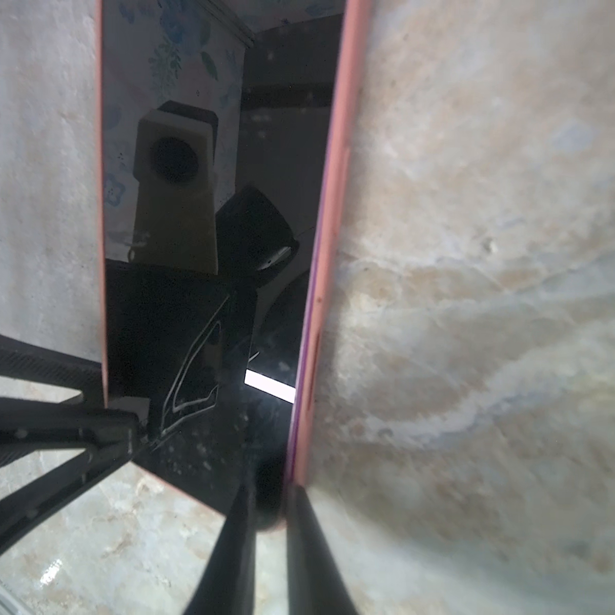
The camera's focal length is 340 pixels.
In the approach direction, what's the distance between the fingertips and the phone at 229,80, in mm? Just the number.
41

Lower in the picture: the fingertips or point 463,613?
point 463,613

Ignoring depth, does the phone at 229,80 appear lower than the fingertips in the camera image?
no

